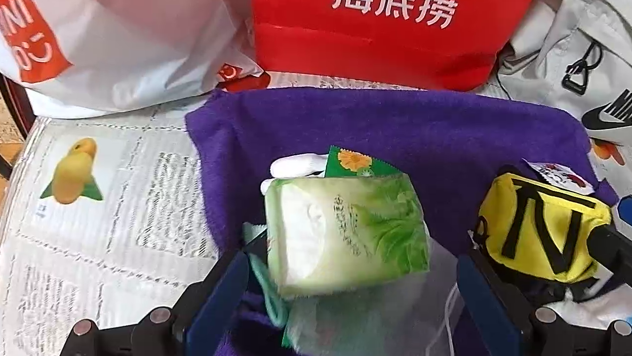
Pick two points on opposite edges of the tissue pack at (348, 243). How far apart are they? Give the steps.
Real span ≈ 5.6 cm
Edge pixels: (343, 176), (352, 291)
Span in the image = √((352 − 343)² + (291 − 176)²) = 115 px
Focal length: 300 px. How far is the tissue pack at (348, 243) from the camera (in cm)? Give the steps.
Distance = focal length × real span / span in the image = 300 × 5.6 / 115 = 14.6 cm
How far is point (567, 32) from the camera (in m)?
0.227
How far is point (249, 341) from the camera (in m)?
0.130
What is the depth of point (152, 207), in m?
0.185
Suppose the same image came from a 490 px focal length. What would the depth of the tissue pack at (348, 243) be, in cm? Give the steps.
Distance = focal length × real span / span in the image = 490 × 5.6 / 115 = 23.9 cm
